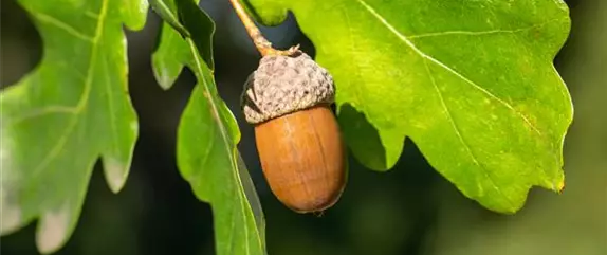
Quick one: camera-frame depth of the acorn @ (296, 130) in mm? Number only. 358
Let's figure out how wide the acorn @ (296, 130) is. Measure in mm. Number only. 15
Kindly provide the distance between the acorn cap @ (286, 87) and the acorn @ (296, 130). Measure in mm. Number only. 8
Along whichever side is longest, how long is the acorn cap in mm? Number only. 17
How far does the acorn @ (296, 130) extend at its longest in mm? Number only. 29
